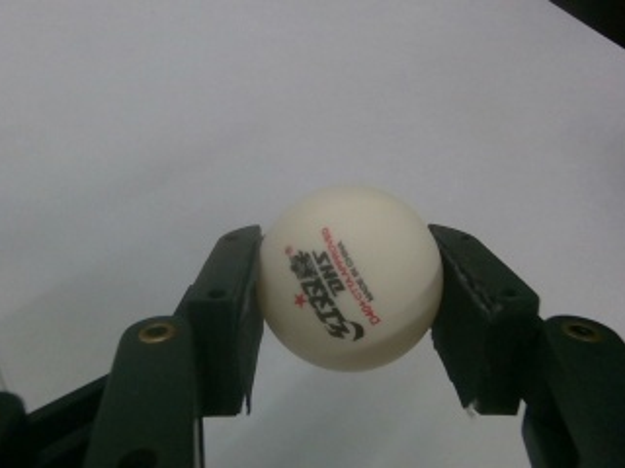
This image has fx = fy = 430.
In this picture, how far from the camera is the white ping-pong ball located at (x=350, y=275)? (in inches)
It's 2.6 inches away.
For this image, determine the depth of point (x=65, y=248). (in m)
0.184 metres.
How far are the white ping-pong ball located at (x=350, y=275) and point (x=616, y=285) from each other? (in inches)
roughly 9.9 inches
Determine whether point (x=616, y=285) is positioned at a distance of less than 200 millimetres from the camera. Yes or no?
no
